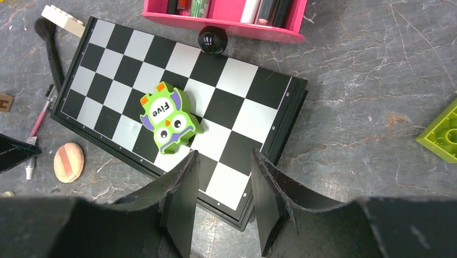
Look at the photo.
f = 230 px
- required lateral move for the green owl toy located at (167,118): left
- the black brush located at (44,26) left/right of gripper: left
- the chequered board located at (127,59) horizontal side vs hand: left
- range to the black brush located at (44,26): 15.7 inches
- end effector advance needed to reach the green owl toy located at (167,118): 3.2 inches
